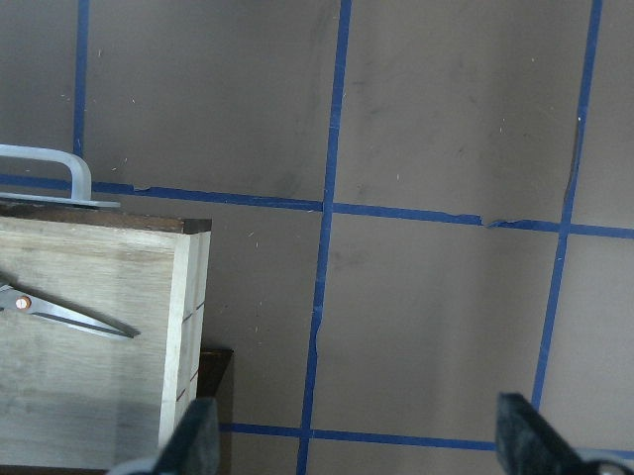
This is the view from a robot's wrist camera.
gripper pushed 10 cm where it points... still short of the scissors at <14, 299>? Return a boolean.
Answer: true
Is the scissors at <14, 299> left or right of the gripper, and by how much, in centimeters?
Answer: 23.7 cm to the left
